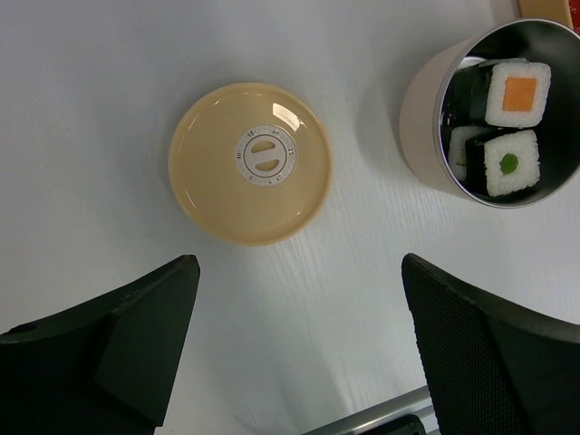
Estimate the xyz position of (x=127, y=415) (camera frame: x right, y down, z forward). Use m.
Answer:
(-0.044, 0.052, 0.092)

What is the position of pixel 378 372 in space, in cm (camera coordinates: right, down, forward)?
(7.7, 14.2, 32.2)

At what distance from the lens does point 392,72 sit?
0.263 metres

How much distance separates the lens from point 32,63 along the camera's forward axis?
0.228m

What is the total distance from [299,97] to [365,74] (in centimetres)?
5.2

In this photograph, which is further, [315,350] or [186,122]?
[315,350]

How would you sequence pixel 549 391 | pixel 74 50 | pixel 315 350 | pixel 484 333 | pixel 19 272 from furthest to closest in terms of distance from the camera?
pixel 315 350, pixel 19 272, pixel 74 50, pixel 484 333, pixel 549 391

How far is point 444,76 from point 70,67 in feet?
0.788

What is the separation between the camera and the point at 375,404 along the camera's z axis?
33.0cm

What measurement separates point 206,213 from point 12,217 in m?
0.135

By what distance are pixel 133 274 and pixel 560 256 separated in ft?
1.221

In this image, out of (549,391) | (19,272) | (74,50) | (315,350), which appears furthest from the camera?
(315,350)

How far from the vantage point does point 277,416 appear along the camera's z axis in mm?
316

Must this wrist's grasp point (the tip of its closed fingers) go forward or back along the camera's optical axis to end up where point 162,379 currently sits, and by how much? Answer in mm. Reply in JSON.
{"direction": "back", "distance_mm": 36}

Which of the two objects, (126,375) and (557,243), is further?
(557,243)

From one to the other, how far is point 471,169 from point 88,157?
0.888 feet

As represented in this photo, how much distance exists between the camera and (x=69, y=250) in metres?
0.257

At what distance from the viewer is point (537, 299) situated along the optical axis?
0.330 meters

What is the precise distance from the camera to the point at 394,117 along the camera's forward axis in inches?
10.68

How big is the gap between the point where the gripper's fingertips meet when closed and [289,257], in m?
0.136

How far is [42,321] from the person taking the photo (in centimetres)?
8.2

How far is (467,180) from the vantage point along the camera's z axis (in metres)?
0.259

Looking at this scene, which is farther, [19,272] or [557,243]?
[557,243]

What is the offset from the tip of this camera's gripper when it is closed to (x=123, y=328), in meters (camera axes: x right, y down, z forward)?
(-0.045, 0.009, -0.060)

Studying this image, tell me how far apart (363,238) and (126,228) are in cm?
18.3

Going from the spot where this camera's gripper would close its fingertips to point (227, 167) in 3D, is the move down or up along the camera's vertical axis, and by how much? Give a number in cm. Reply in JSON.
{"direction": "up", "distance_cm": 5.5}

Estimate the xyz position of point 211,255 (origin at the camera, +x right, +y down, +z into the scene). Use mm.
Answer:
(-64, 29, 274)
